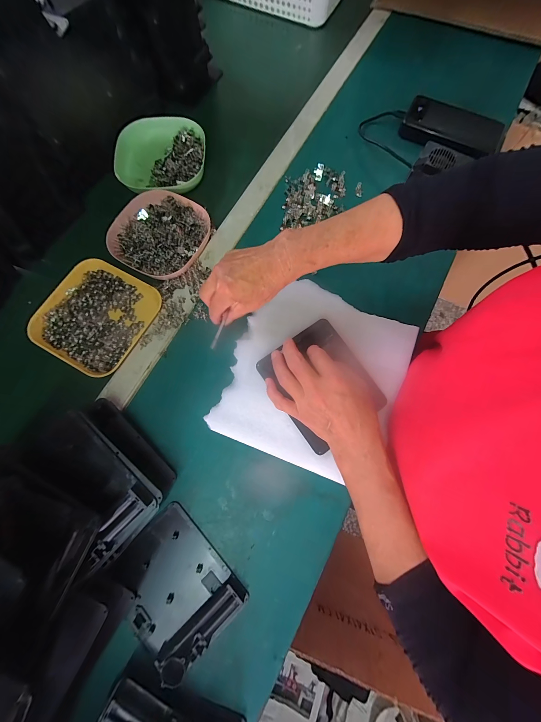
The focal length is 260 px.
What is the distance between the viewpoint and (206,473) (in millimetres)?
317

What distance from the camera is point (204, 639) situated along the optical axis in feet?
0.87

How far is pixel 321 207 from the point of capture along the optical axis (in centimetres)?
41.0

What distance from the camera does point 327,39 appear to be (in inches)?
21.62

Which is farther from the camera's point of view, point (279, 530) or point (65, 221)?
point (65, 221)

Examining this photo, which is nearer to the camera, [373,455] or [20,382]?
[373,455]

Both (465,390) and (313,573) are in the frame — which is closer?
(465,390)

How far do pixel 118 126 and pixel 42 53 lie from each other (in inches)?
4.31

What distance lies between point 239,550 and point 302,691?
28.75 inches

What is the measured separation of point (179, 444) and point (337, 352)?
0.760ft

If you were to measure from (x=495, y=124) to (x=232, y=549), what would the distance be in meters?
0.75

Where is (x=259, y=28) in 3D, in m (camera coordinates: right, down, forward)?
(-0.024, -0.697, 0.545)

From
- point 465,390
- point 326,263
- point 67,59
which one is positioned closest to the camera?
point 465,390

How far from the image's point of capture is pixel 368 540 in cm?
25.7

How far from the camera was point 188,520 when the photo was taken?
30.3 centimetres

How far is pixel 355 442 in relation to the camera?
26.9cm

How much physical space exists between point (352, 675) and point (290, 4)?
115.9 centimetres

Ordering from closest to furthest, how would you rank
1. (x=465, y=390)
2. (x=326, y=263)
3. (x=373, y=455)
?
(x=465, y=390) < (x=373, y=455) < (x=326, y=263)

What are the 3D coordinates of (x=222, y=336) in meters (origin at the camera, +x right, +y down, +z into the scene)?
(-0.066, -0.033, 0.357)

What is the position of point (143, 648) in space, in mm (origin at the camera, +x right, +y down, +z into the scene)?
(-130, 296, 268)

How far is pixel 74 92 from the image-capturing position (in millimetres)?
360

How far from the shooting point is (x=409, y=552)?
23.9 centimetres

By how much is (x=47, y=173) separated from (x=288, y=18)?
596 mm
